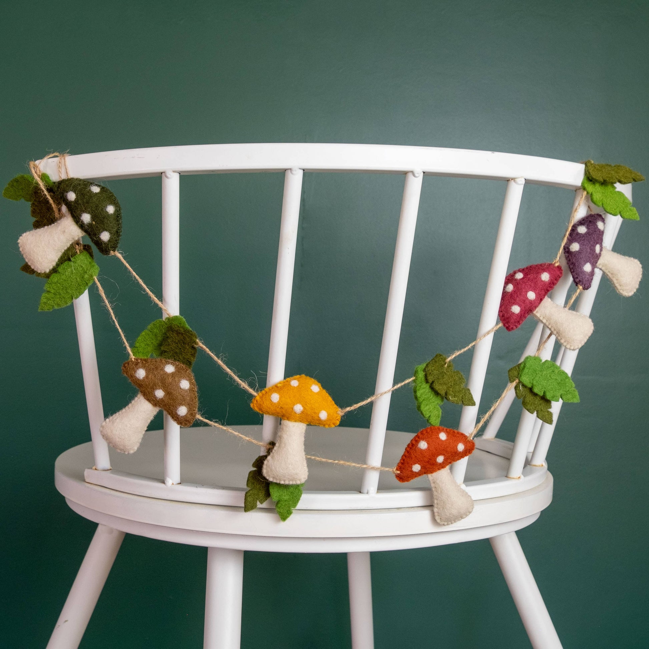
true length of the chair backrest: 0.483 metres.
length of the orange mushroom cap at (x=298, y=402): 0.069 metres.
max dimension of the dark green mushroom cap at (x=92, y=211): 0.072 metres.
3D distance between the purple mushroom cap at (x=585, y=248) and the dark green mushroom cap at (x=92, y=211): 0.431 metres.
